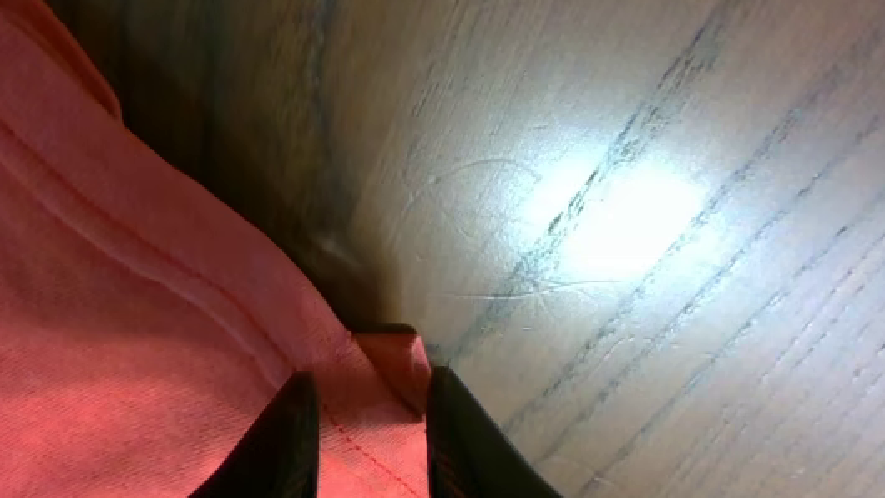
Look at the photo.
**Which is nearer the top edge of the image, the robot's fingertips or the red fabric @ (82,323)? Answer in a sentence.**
The red fabric @ (82,323) is nearer the top of the image than the robot's fingertips.

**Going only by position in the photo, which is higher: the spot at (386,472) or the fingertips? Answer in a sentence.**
In the photo, the fingertips appear higher than the spot at (386,472).

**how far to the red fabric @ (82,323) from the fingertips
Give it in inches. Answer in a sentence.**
Distance from the claw tips to the red fabric @ (82,323) is estimated at 2.0 inches.

